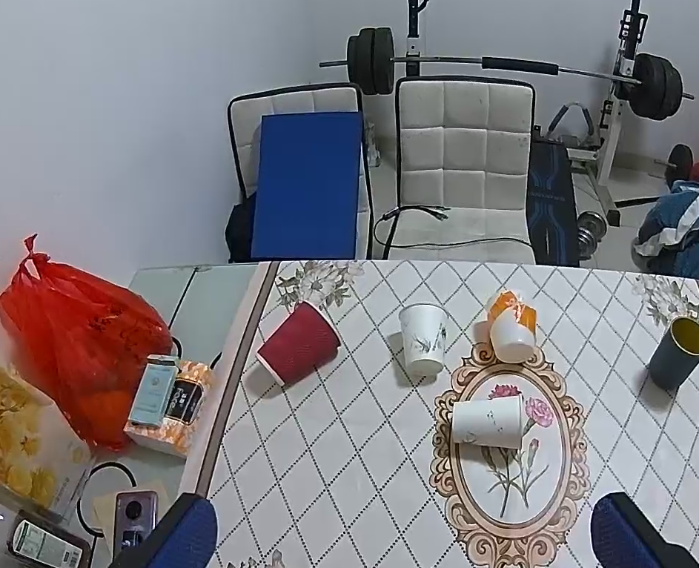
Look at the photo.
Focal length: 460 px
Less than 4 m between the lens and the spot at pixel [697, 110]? yes
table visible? yes
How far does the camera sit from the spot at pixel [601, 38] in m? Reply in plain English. The camera is separated from the spot at pixel [601, 38] by 1.75 m.
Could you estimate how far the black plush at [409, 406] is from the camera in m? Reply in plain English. The camera can't see the black plush from here.
